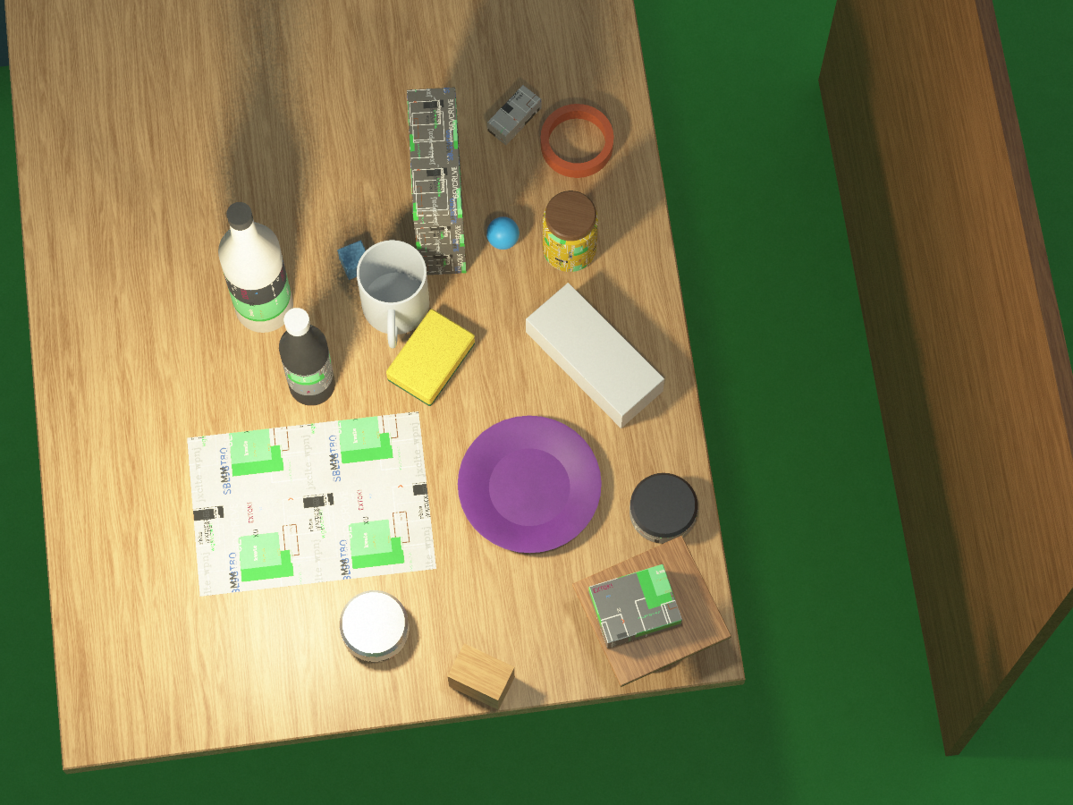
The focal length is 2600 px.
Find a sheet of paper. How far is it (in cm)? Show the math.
Location: (310, 504)
Edges: (194, 517), (426, 490)
Span in the image = √((426 − 194)² + (517 − 490)²) = 234 px
True span ≈ 29.4 cm
Depth = focal length × true span ÷ span in the image = 2600 × 29.4 ÷ 234 = 326.7 cm
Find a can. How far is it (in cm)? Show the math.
Location: (663, 507)
Edges: (663, 473), (663, 542)
Span in the image = 542 − 473 = 69 px
True span ≈ 8.8 cm
Depth = focal length × true span ÷ span in the image = 2600 × 8.8 ÷ 69 = 331.6 cm
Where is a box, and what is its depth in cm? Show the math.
Location: (635, 605)
Edges: (597, 617), (672, 594)
Span in the image = √((672 − 597)² + (617 − 594)²) = 78 px
True span ≈ 9.4 cm
Depth = focal length × true span ÷ span in the image = 2600 × 9.4 ÷ 78 = 313.3 cm
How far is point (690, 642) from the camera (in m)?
3.11
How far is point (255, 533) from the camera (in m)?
3.27
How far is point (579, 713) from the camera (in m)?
3.88
